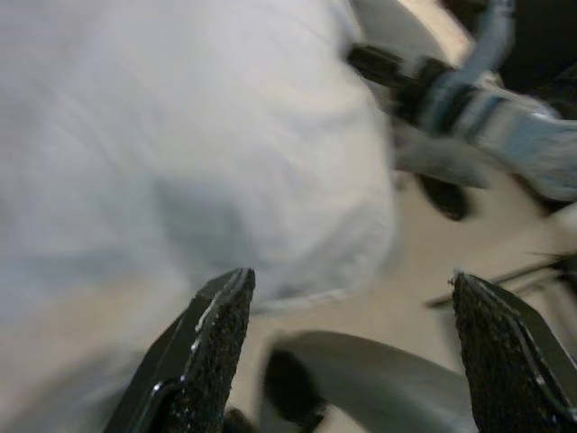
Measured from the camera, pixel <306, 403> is 41.2 centimetres away.
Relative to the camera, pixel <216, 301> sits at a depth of 9.1 centimetres.
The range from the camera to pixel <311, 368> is 40.3 centimetres.
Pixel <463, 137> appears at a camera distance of 30.5 centimetres.
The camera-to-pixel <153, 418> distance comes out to 6.5 centimetres.
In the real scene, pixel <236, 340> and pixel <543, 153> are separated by 27.4 centimetres, point to point.
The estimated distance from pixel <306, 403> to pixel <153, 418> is 38.9 centimetres.
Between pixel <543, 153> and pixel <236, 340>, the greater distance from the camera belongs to pixel <543, 153>.
